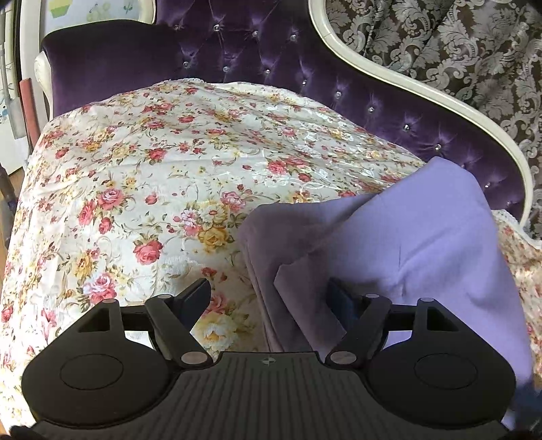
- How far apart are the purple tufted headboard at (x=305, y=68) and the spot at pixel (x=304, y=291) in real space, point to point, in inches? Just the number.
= 22.7
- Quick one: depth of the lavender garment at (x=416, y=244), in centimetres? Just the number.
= 13.6
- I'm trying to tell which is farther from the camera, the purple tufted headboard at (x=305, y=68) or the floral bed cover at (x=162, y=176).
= purple tufted headboard
